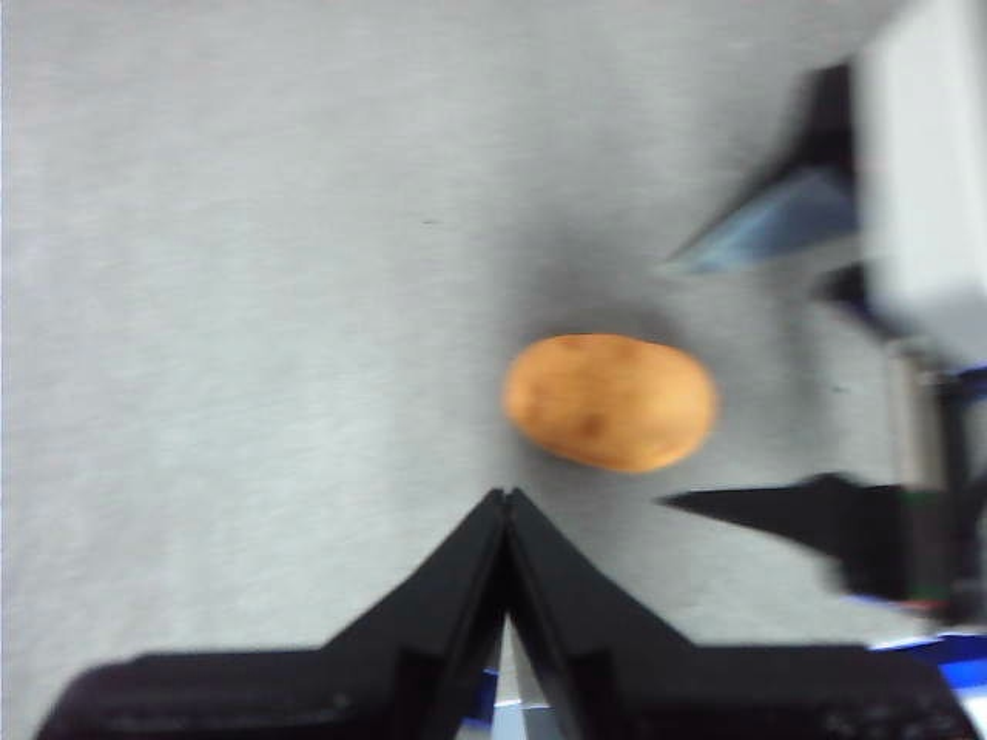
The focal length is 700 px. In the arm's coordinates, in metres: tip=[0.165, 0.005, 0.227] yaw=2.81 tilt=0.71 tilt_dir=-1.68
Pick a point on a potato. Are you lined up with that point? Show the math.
Potato: at (611, 401)
Spot straight below the gripper: (598, 584)
Gap right in the image ≈ 0.013 m
Gap up in the image ≈ 0.072 m
Image right, in the arm's axes = (cos(yaw), sin(yaw)) = (cos(2.81), sin(2.81)) = (-0.946, 0.326)
Image up, in the arm's axes = (-sin(yaw), cos(yaw)) = (-0.326, -0.946)
Move = gap right × image right + gap up × image up = 0.013 × (-0.946, 0.326) + 0.072 × (-0.326, -0.946) = (-0.036, -0.064) m
New position = tip + move = (0.165, 0.005) + (-0.036, -0.064) = (0.129, -0.059) m
Length of the move = √((-0.036)² + (-0.064)²) = 0.073 m
Lined up (within 0.02 m)? 0.073 ≥ 0.02, so no
